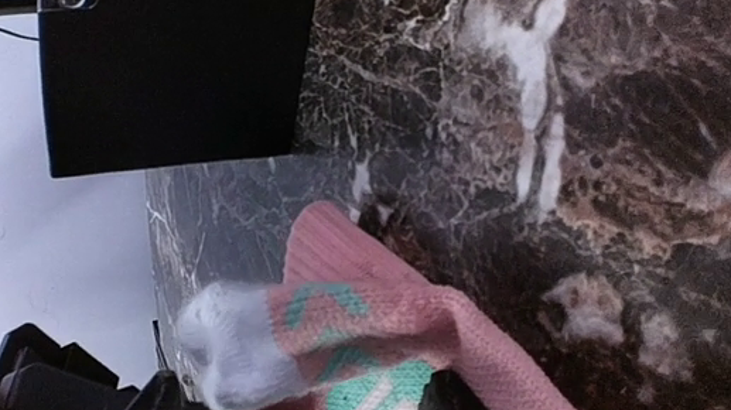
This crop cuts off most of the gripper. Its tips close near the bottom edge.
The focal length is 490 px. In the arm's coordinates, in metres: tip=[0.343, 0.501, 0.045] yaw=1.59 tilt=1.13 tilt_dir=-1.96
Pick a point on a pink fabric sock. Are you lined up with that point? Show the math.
Pink fabric sock: at (349, 299)
Where the gripper would land, going straight down: (391, 371)
Error right in the image ≈ -0.010 m
Error up in the image ≈ 0.012 m
Image right, in the arm's axes = (cos(yaw), sin(yaw)) = (cos(1.59), sin(1.59)) = (-0.019, 1.000)
Image up, in the arm's axes = (-sin(yaw), cos(yaw)) = (-1.000, -0.019)
Move = error right × image right + error up × image up = -0.010 × (-0.019, 1.000) + 0.012 × (-1.000, -0.019) = (-0.012, -0.010) m
Goal = tip + move = (0.343, 0.501) + (-0.012, -0.010) = (0.331, 0.491) m
Length of the move = √((-0.012)² + (-0.010)²) = 0.016 m
Lined up (within 0.02 m)? 0.016 < 0.02, so yes
